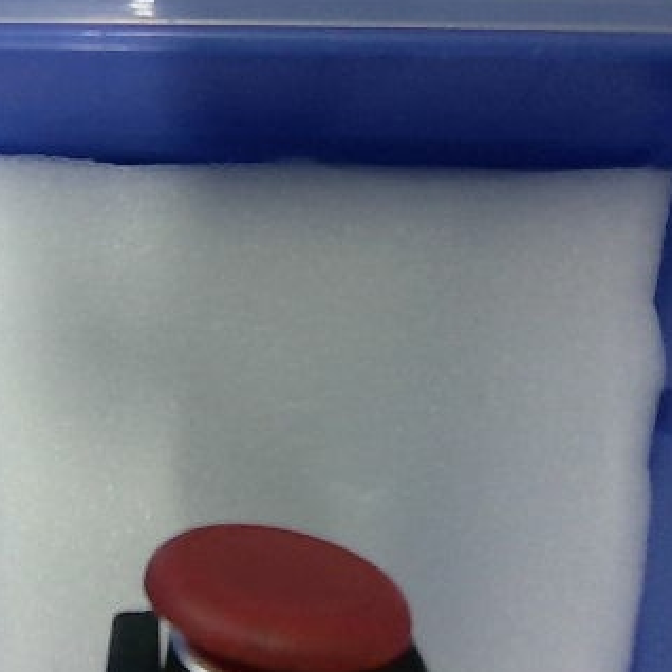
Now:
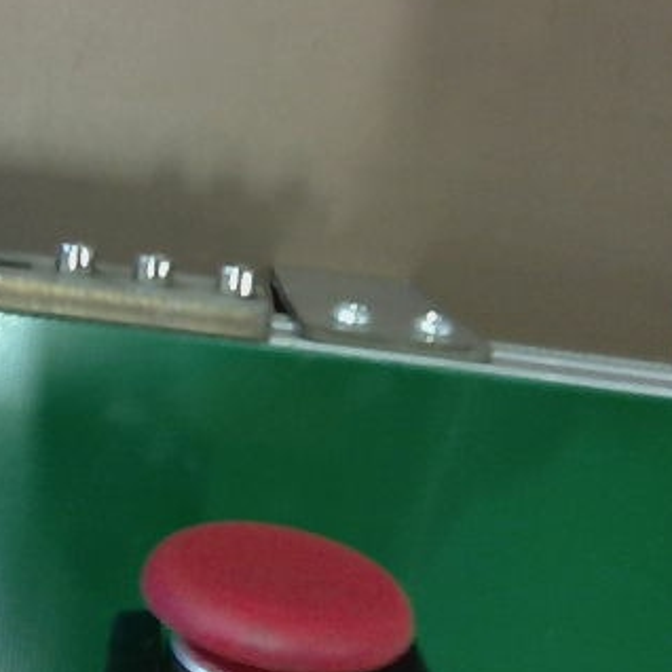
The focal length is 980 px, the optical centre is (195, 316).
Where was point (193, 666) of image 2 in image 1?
moved
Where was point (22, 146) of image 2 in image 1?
out of view
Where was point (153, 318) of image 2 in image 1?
out of view
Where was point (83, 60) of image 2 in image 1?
out of view
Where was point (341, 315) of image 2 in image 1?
out of view
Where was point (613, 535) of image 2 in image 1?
out of view
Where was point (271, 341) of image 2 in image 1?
out of view
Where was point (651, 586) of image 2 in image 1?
out of view
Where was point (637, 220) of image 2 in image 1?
out of view
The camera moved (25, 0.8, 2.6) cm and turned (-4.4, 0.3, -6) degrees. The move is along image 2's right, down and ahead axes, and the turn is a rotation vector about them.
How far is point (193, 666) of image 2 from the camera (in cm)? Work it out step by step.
Match in image 1: it moved, so can't triangulate
Estimated depth ≈ 13.6 cm
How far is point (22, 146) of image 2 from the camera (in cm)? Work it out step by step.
Match in image 1: out of view, so can't triangulate
Estimated depth ≈ 23.0 cm
